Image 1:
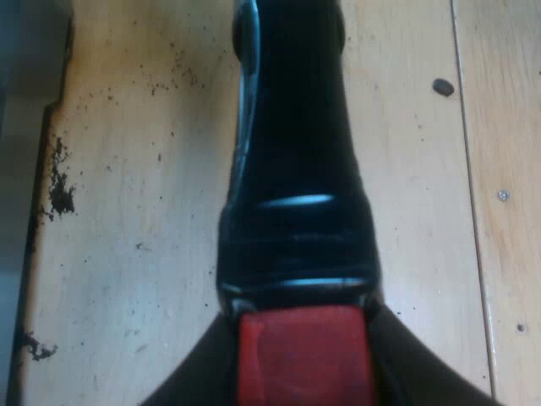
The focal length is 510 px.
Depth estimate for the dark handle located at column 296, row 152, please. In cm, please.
10.0 cm
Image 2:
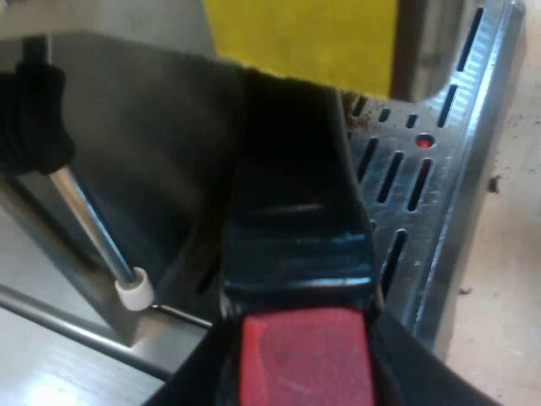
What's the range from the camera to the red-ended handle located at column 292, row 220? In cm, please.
8.3 cm
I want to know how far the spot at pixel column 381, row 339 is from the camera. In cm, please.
9.3 cm
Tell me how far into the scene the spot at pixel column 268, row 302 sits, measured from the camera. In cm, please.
7.8 cm
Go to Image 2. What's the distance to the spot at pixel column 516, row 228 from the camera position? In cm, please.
31.4 cm
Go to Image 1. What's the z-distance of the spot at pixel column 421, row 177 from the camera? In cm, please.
28.9 cm
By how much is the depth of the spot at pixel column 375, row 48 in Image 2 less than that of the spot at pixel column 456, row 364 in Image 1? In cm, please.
19.8 cm
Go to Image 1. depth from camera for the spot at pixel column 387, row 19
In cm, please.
32.1 cm
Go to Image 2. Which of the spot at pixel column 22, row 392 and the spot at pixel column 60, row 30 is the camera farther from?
The spot at pixel column 22, row 392
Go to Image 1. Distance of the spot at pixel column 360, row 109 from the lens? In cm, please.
30.3 cm
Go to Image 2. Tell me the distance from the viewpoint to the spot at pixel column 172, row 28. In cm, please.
7.4 cm
